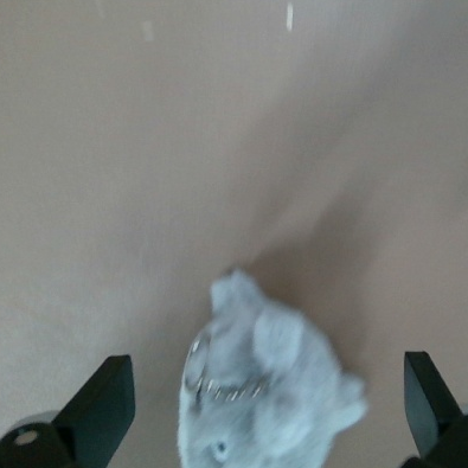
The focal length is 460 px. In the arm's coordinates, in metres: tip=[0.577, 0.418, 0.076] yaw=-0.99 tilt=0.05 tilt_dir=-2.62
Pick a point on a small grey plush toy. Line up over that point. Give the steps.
Small grey plush toy: at (261, 393)
Going straight down, the gripper lands at: (278, 282)
Error right in the image: about -0.007 m
Error up in the image: about -0.036 m
Image right, in the arm's axes = (cos(yaw), sin(yaw)) = (cos(-0.99), sin(-0.99)) = (0.549, -0.836)
Image up, in the arm's axes = (-sin(yaw), cos(yaw)) = (0.836, 0.549)
Move = error right * image right + error up * image up = -0.007 * (0.549, -0.836) + (-0.036) * (0.836, 0.549) = (-0.034, -0.014) m
Target = tip + move = (0.577, 0.418) + (-0.034, -0.014) = (0.543, 0.404) m
Distance to move = sqrt((-0.034)^2 + (-0.014)^2) = 0.037 m
Lined up to begin with (within 0.02 m)? 0.037 >= 0.02, so no
